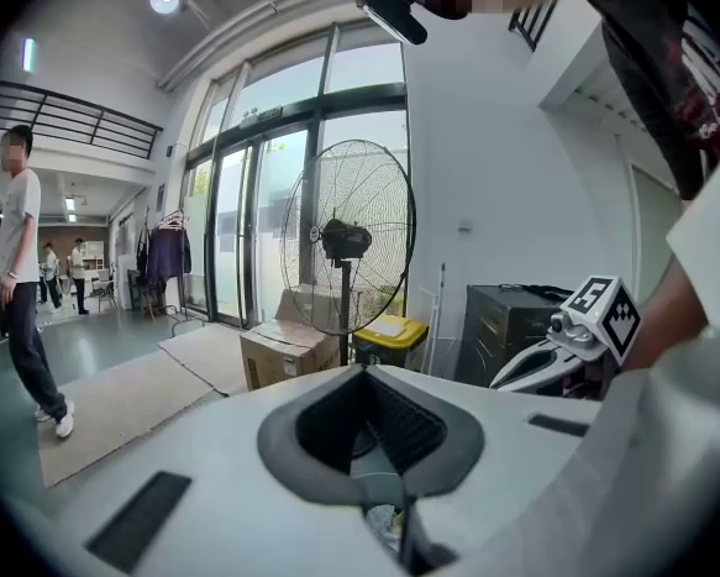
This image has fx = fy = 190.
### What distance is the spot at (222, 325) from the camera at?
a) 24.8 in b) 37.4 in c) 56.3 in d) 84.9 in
d) 84.9 in

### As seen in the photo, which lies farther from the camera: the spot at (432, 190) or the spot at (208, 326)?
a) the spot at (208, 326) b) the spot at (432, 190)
a) the spot at (208, 326)

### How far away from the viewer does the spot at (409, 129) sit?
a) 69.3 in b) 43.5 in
b) 43.5 in

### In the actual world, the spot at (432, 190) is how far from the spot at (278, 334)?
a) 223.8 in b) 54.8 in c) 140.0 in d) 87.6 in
b) 54.8 in

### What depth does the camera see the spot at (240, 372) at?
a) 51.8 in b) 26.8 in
a) 51.8 in

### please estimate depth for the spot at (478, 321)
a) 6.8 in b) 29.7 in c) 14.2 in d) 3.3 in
b) 29.7 in

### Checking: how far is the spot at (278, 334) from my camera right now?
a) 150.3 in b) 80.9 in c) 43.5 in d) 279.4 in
c) 43.5 in

